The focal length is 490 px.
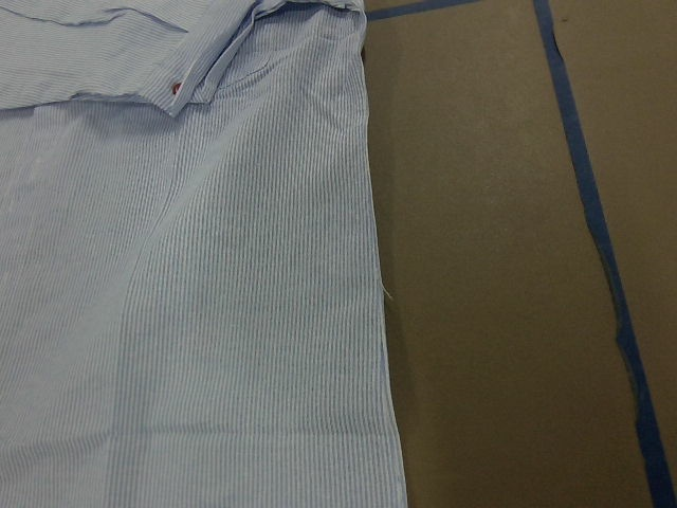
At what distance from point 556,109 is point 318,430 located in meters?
0.237

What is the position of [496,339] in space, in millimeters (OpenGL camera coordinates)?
(82, -46, -257)

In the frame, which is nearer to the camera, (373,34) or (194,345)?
(194,345)

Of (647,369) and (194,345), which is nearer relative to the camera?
(647,369)

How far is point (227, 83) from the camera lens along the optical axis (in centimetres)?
36.6

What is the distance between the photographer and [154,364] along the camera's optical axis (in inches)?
11.07

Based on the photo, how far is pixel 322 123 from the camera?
335 mm

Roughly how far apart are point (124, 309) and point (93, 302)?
0.116 feet

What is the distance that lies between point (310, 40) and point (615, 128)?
8.38 inches

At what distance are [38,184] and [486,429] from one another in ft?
1.132

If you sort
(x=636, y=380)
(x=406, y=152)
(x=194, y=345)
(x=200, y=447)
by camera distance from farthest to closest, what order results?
(x=406, y=152)
(x=194, y=345)
(x=200, y=447)
(x=636, y=380)

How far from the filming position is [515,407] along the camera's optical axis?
0.795ft

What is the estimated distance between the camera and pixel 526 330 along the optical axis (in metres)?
0.256

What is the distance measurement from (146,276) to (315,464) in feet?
0.483

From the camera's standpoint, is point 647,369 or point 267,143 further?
point 267,143

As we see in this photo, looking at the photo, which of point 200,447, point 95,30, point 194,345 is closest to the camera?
point 200,447

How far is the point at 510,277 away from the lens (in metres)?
0.268

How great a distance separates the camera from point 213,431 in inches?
10.45

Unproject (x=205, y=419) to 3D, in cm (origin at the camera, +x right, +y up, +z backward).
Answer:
(-7.3, -9.1, -26.7)

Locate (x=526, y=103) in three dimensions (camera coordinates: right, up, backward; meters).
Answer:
(0.118, 0.094, -0.309)

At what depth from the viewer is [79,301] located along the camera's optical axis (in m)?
0.312

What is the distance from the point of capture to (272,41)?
14.69 inches

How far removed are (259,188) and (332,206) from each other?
50 mm
